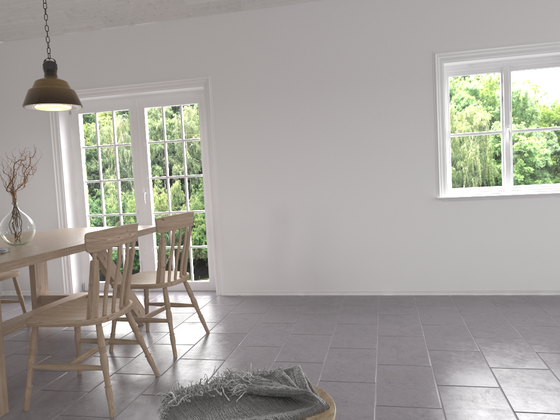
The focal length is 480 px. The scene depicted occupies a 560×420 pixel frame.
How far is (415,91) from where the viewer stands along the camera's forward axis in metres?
4.17

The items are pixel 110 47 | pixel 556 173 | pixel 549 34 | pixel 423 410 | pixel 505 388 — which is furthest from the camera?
pixel 110 47

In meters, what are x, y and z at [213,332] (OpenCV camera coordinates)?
(-0.49, 0.89, 3.55)

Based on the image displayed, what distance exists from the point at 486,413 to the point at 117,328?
2.70 metres

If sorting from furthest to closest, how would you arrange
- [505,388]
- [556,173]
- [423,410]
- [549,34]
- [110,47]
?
[110,47]
[556,173]
[549,34]
[505,388]
[423,410]

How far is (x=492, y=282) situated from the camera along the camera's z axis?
164 inches

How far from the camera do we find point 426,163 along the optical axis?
4.20 m

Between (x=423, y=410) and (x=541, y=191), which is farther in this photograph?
(x=541, y=191)

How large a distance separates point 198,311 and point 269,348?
647 mm

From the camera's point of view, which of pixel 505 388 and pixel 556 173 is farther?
pixel 556 173

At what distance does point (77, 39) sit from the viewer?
4792 millimetres

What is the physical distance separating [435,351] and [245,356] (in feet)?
3.79

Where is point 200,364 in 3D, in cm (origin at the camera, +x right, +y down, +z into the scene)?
(-48, 93, 293)

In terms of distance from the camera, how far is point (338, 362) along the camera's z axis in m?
2.85

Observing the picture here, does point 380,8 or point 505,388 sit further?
point 380,8

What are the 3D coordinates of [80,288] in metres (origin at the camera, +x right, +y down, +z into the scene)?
(-2.13, 0.84, 5.18)

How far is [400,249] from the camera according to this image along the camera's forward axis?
4300mm

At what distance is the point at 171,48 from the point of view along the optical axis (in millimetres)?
4600

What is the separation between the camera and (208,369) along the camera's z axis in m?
2.85

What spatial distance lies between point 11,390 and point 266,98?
9.87 feet

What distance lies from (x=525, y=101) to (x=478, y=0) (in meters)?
0.95

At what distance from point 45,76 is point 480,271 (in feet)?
12.5

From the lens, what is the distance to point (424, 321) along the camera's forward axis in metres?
3.53
